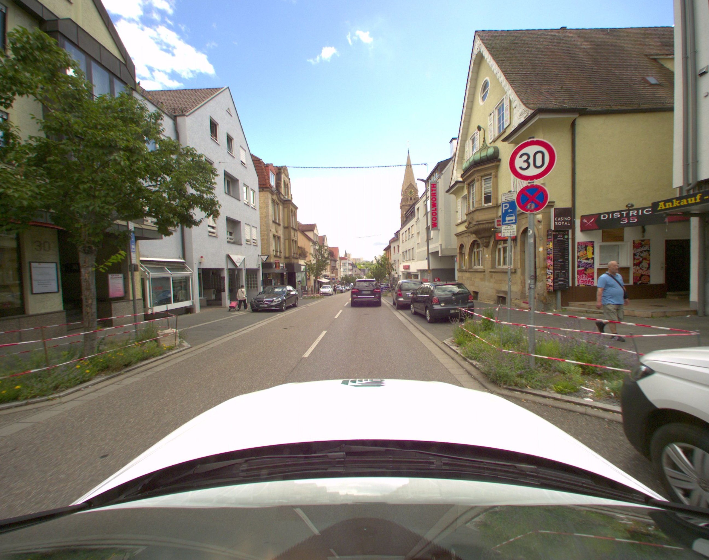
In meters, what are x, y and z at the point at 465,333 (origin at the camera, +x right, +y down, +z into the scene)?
(2.50, 1.29, 6.28)

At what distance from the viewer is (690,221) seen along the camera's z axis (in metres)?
7.94

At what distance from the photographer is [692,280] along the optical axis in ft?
26.2

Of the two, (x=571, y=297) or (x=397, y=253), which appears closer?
(x=571, y=297)

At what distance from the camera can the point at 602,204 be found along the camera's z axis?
1003cm

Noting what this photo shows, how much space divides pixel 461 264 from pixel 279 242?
62.8ft

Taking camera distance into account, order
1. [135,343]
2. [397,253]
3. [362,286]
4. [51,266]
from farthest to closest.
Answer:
1. [397,253]
2. [362,286]
3. [51,266]
4. [135,343]

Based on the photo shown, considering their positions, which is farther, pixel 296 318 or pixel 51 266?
pixel 296 318

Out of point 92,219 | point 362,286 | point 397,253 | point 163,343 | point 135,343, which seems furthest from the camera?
point 397,253

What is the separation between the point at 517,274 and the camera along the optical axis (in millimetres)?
11909

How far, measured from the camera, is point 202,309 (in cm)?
1583

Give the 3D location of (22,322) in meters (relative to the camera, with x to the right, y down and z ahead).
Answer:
(-8.88, 1.14, 6.99)

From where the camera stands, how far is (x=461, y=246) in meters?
18.6

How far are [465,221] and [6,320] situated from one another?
64.8ft

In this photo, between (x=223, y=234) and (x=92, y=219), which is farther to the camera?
(x=223, y=234)

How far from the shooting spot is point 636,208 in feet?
32.8

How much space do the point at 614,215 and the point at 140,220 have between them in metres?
14.3

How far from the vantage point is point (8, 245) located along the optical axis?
7.22m

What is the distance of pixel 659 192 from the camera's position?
1001cm

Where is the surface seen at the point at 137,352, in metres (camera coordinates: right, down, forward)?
(-4.48, 1.47, 5.34)

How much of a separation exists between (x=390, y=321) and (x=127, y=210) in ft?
27.0

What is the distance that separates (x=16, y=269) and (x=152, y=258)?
4634 mm

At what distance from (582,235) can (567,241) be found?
880mm
